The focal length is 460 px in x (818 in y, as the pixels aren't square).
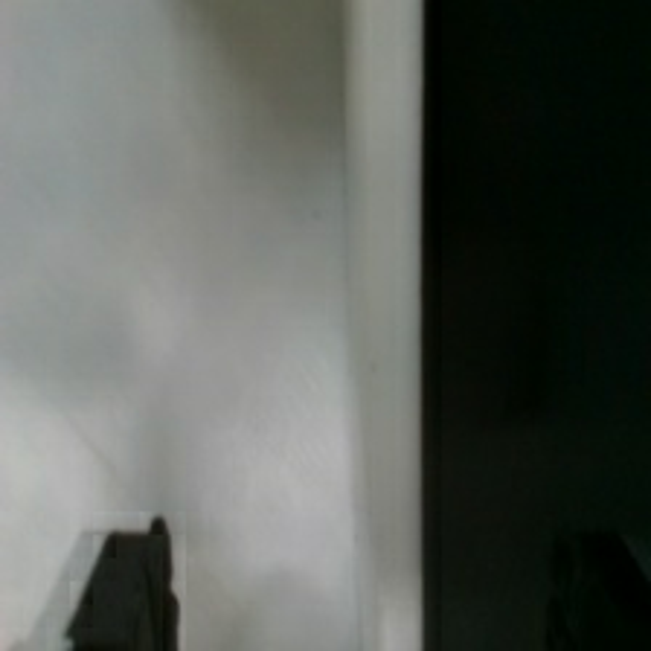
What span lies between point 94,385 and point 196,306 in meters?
0.02

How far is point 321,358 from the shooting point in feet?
0.28

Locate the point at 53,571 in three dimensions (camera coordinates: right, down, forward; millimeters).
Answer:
(-53, 27, 89)

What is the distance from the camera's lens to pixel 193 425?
0.09 meters

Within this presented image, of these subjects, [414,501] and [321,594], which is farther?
[321,594]

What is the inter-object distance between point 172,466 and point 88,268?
0.03 m

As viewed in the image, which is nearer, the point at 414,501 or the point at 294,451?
the point at 414,501

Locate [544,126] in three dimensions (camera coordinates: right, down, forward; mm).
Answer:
(36, -18, 78)

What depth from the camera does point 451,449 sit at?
3.48 inches

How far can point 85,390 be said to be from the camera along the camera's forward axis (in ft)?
0.27

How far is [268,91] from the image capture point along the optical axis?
0.254ft

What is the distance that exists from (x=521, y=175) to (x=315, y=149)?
36 mm

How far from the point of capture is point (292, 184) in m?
0.08

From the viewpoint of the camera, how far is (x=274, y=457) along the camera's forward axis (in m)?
0.09

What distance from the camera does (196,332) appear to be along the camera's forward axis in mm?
83

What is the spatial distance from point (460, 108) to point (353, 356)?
0.102 feet

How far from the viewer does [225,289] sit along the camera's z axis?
0.270ft

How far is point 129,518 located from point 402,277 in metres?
0.06

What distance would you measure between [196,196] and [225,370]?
1.9cm

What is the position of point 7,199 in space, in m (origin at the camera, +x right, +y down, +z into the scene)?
(-0.053, -0.011, 0.076)
